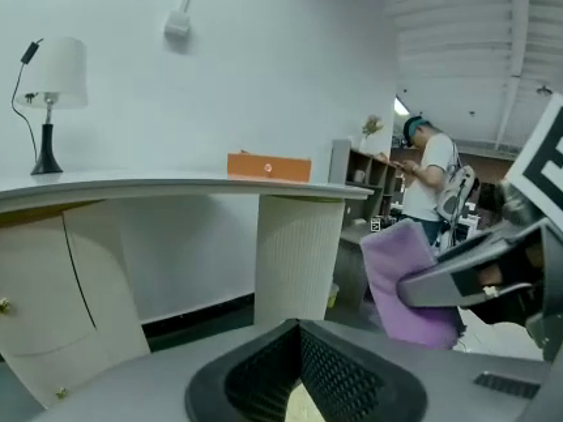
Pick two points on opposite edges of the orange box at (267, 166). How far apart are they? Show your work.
Actual size ~ 23.3 cm
Edges: (228, 163), (310, 170)
Apparent size = sqrt((310 - 228)**2 + (170 - 163)**2) = 82 px
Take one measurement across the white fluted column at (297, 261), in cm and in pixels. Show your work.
Actual size ~ 24.9 cm
Edges: (256, 259), (333, 263)
Apparent size = sqrt((333 - 256)**2 + (263 - 259)**2) = 77 px
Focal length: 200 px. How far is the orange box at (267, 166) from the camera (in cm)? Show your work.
Distance = focal length * actual size / apparent size = 200 * 23.3 / 82 = 56.8 cm
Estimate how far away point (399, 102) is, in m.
2.554
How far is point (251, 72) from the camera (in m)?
0.776
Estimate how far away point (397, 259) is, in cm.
16.0
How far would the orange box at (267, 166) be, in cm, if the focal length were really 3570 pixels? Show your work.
Distance = focal length * actual size / apparent size = 3570 * 23.3 / 82 = 1014.4 cm
